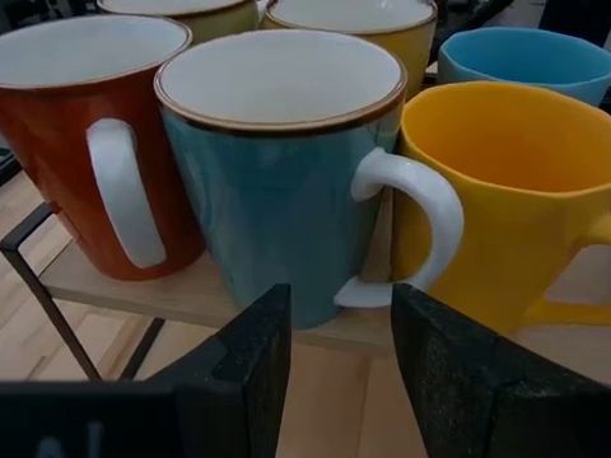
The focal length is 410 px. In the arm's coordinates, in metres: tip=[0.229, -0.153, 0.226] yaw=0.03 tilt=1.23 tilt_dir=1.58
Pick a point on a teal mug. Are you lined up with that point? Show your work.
Teal mug: at (280, 166)
Going straight down, the gripper lands: below the picture
Error right in the picture ≈ -0.020 m
Error up in the picture ≈ 0.044 m
Picture right, in the arm's axes = (cos(yaw), sin(yaw)) = (cos(0.03), sin(0.03)) = (1.000, 0.030)
Picture up, in the arm's axes = (-sin(yaw), cos(yaw)) = (-0.030, 1.000)
Move = error right × picture right + error up × picture up = -0.020 × (1.000, 0.030) + 0.044 × (-0.030, 1.000) = (-0.021, 0.043) m
Goal = tip + move = (0.229, -0.153) + (-0.021, 0.043) = (0.208, -0.110) m
Length of the move = √((-0.021)² + 0.043²) = 0.048 m
Lined up (within 0.02 m)? 0.048 ≥ 0.02, so no
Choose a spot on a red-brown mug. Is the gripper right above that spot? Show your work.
Red-brown mug: at (89, 140)
Going straight down, the gripper lands: below the picture
Error right in the picture ≈ -0.091 m
Error up in the picture ≈ 0.066 m
Picture right, in the arm's axes = (cos(yaw), sin(yaw)) = (cos(0.03), sin(0.03)) = (1.000, 0.030)
Picture up, in the arm's axes = (-sin(yaw), cos(yaw)) = (-0.030, 1.000)
Move = error right × picture right + error up × picture up = -0.091 × (1.000, 0.030) + 0.066 × (-0.030, 1.000) = (-0.093, 0.063) m
Goal = tip + move = (0.229, -0.153) + (-0.093, 0.063) = (0.136, -0.090) m
Length of the move = √((-0.093)² + 0.063²) = 0.112 m
Lined up (within 0.02 m)? 0.112 ≥ 0.02, so no
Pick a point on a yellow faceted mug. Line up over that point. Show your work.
Yellow faceted mug: at (509, 204)
Going straight down, the gripper lands: below the picture
Error right in the picture ≈ 0.054 m
Error up in the picture ≈ 0.034 m
Picture right, in the arm's axes = (cos(yaw), sin(yaw)) = (cos(0.03), sin(0.03)) = (1.000, 0.030)
Picture up, in the arm's axes = (-sin(yaw), cos(yaw)) = (-0.030, 1.000)
Move = error right × picture right + error up × picture up = 0.054 × (1.000, 0.030) + 0.034 × (-0.030, 1.000) = (0.053, 0.036) m
Goal = tip + move = (0.229, -0.153) + (0.053, 0.036) = (0.282, -0.117) m
Length of the move = √(0.053² + 0.036²) = 0.064 m
Lined up already (within 0.02 m)? 0.064 ≥ 0.02, so no
